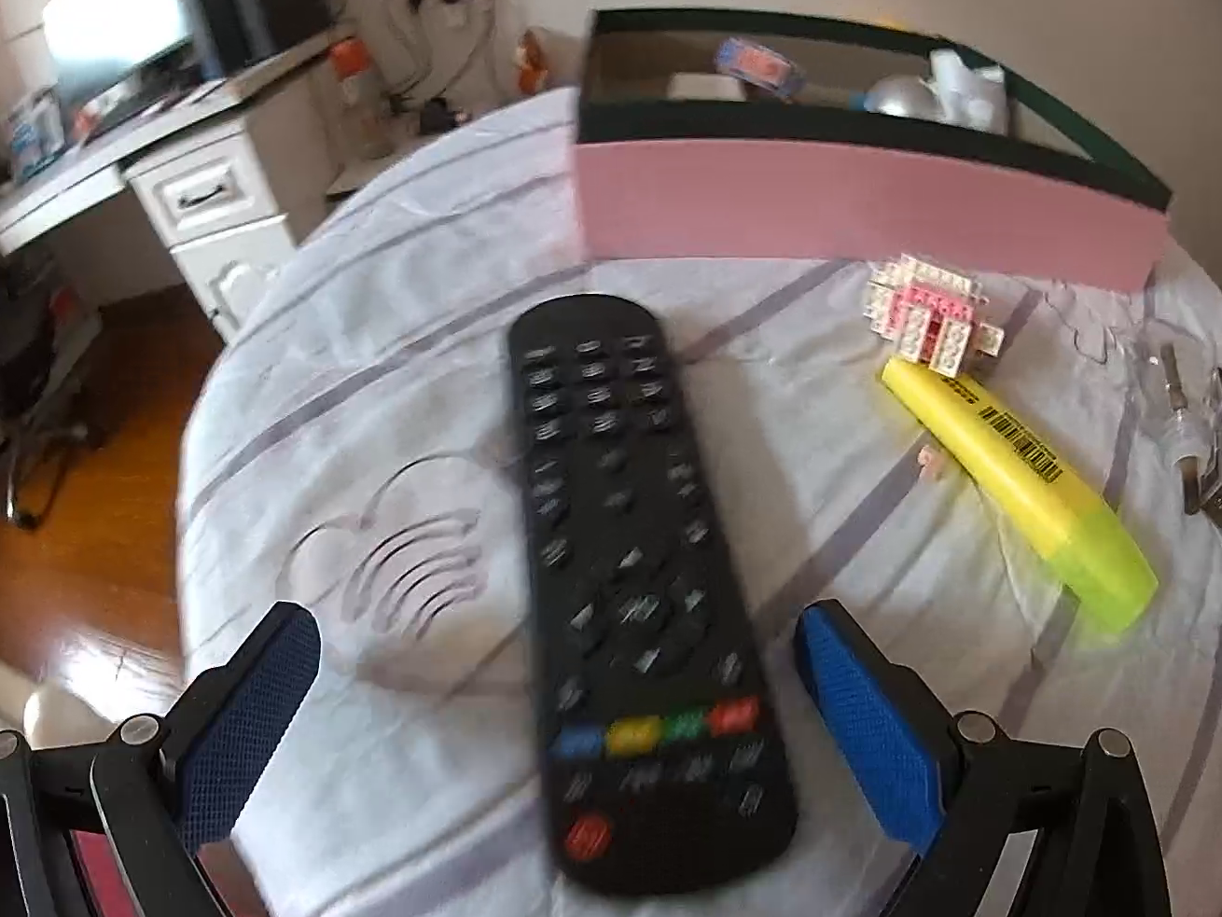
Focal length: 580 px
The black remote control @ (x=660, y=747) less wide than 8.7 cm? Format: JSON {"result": true}
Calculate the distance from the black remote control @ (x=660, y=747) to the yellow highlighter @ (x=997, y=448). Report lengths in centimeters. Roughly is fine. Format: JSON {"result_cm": 11}
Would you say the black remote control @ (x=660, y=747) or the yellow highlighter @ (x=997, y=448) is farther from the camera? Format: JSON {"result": "yellow highlighter"}
